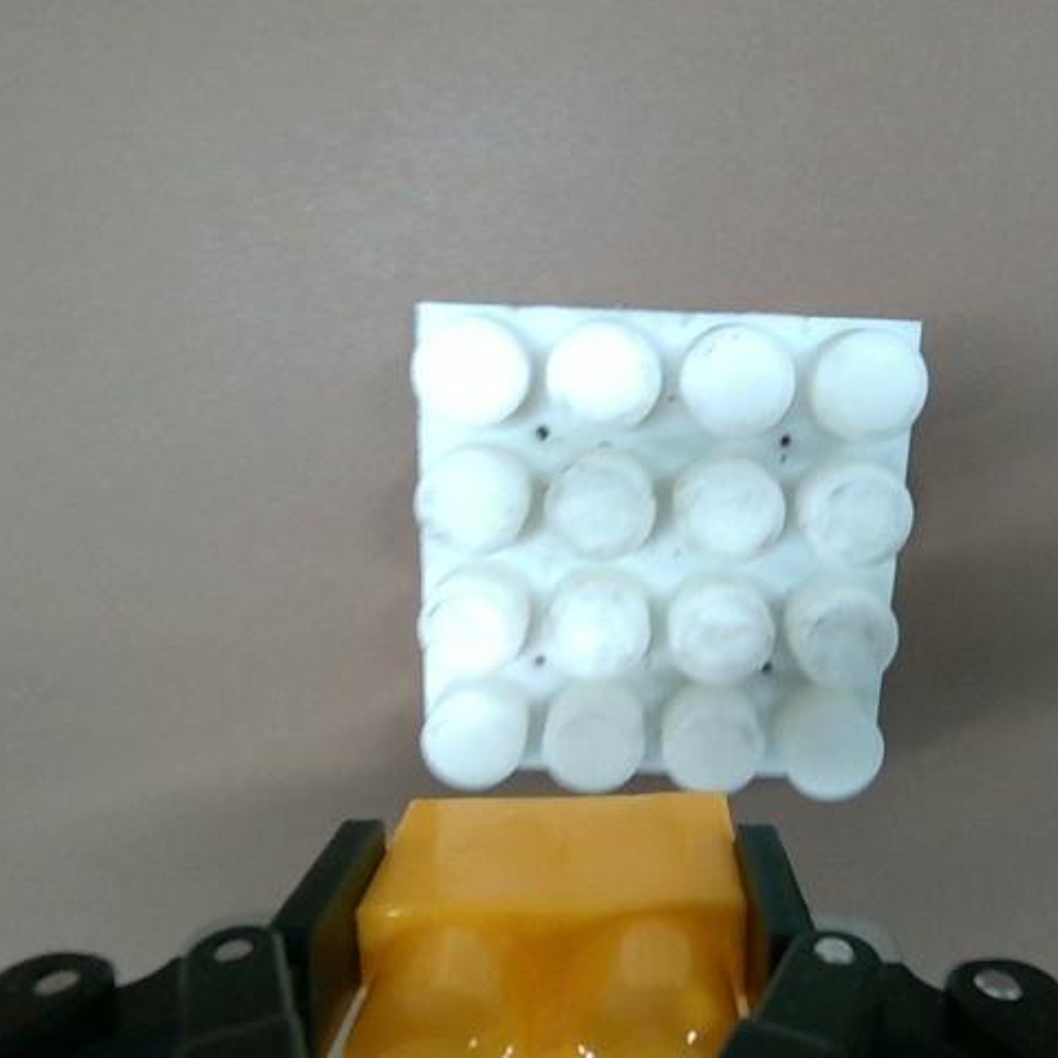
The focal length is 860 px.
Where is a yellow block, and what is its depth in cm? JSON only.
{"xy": [534, 926], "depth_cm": 13.1}
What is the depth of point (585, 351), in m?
0.201
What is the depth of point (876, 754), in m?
0.233
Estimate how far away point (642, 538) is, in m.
0.214
